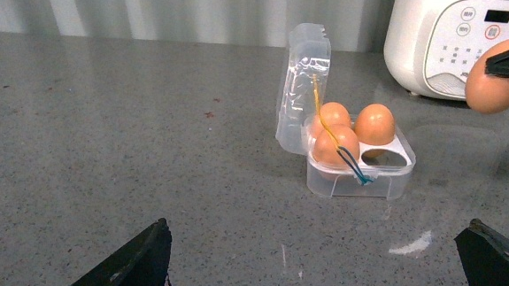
### Fingertips to the egg near <490, 94>, what's the distance? Give it in centimetres.
20.4 centimetres

